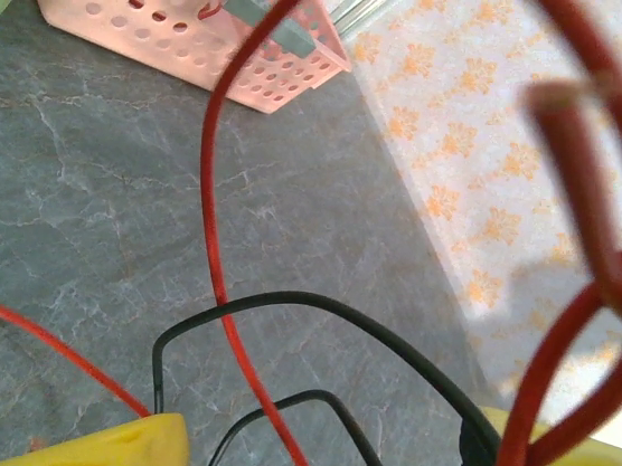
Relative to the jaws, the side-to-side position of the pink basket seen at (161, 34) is 0.096 meters left.
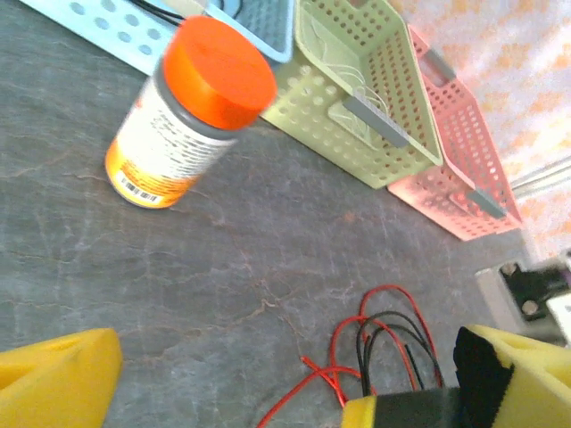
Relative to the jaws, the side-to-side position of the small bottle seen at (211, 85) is 0.032 meters left.
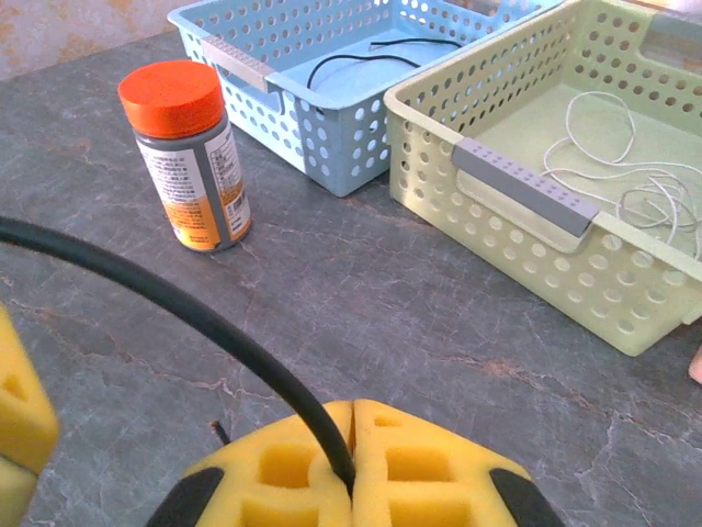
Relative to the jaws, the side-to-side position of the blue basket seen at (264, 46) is 0.090 meters left.
